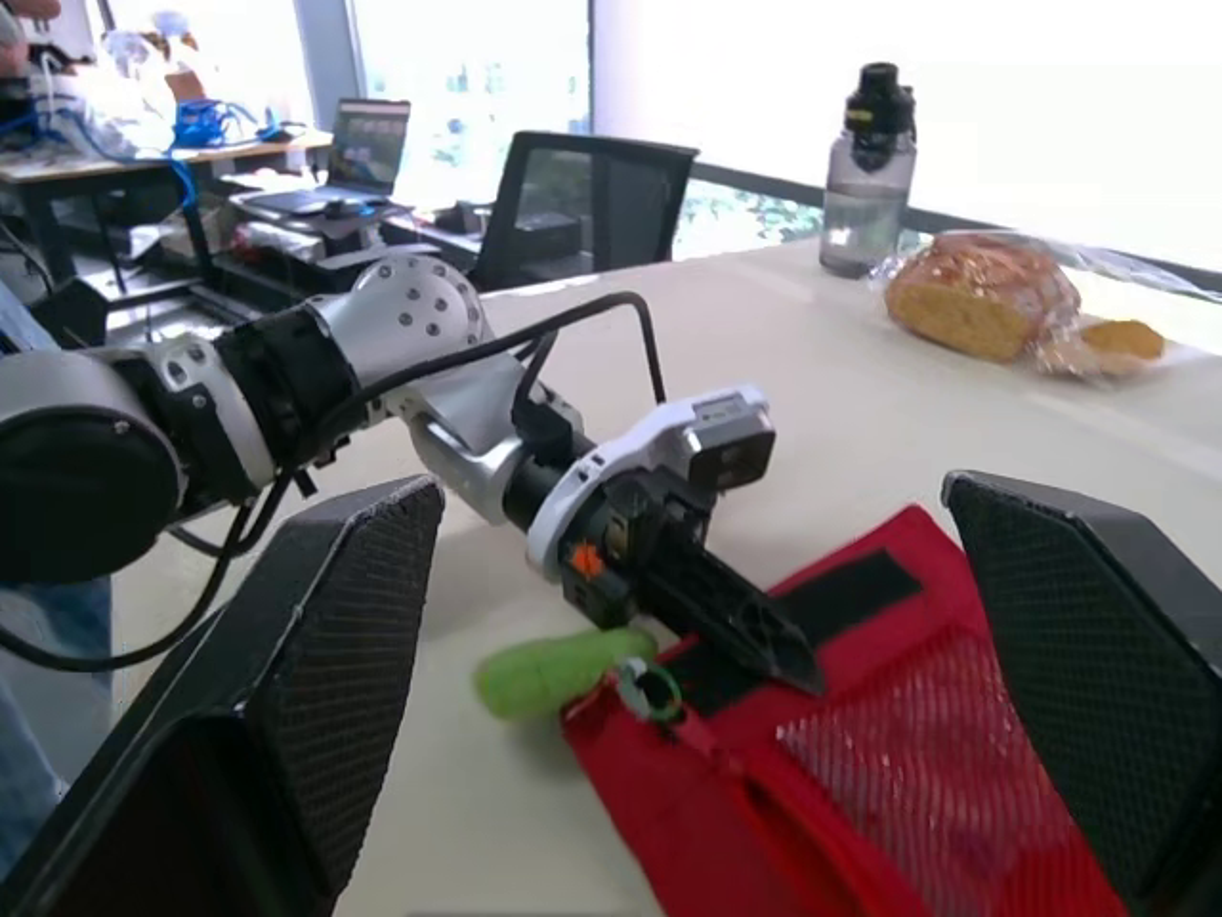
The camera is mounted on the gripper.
**Would the green toy fit inside a box that only just holds the small plastic-wrapped bottle at pixel x=871, y=167?**
yes

**Would a leftward swipe starting at the small plastic-wrapped bottle at pixel x=871, y=167, as seen by the camera, head toward the green toy?**
yes

**To make the green toy's bounding box enclose the small plastic-wrapped bottle at pixel x=871, y=167 as well, do you extend it on the left or right side?**
right

**Relative to the bag at pixel x=892, y=793, is steering to the right a move toward or away from it?**
toward

**Would a negative result for the width of the green toy minus the width of the small plastic-wrapped bottle at pixel x=871, y=167 indicate a calculation mistake?**
no

**Is it correct to say that the green toy sits nearer to the camera than the small plastic-wrapped bottle at pixel x=871, y=167?**
yes

